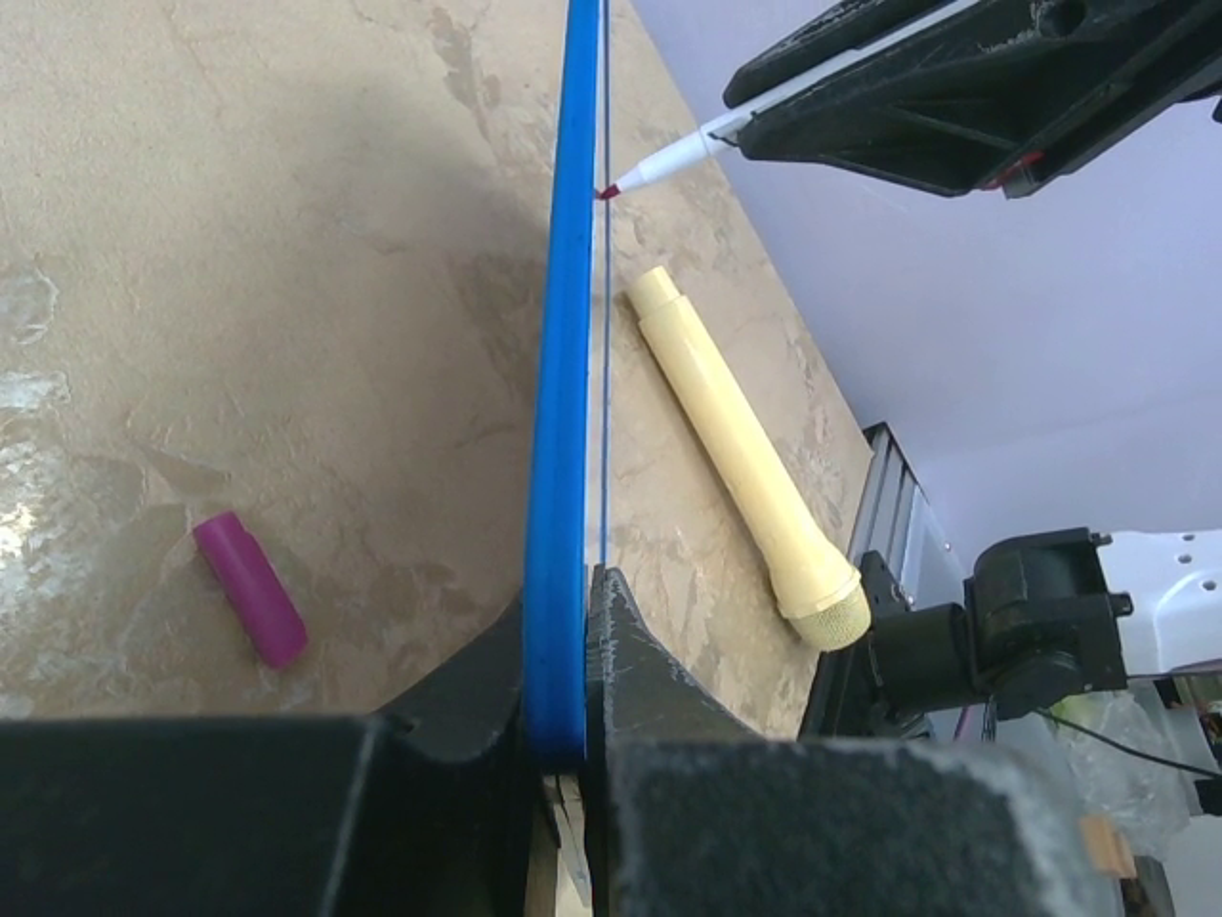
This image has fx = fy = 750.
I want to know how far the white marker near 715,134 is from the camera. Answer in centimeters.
Roughly 21.4 cm
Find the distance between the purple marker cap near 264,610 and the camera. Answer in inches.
Roughly 7.5 in
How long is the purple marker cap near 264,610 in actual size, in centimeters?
Roughly 4.2 cm
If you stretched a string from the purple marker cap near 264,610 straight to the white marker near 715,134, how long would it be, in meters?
Roughly 0.180 m
